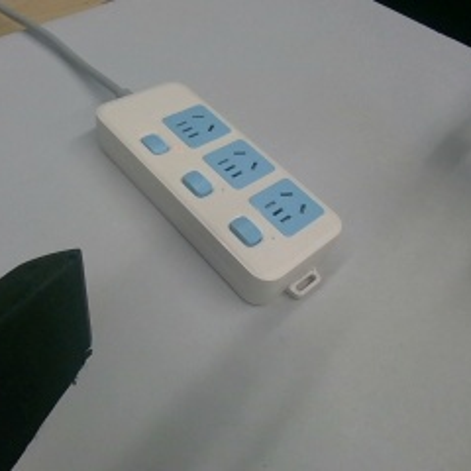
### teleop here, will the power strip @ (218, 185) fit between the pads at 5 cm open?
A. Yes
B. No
B.

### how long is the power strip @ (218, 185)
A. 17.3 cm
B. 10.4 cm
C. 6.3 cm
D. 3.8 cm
A.

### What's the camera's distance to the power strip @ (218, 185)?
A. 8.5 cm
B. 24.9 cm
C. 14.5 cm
B.

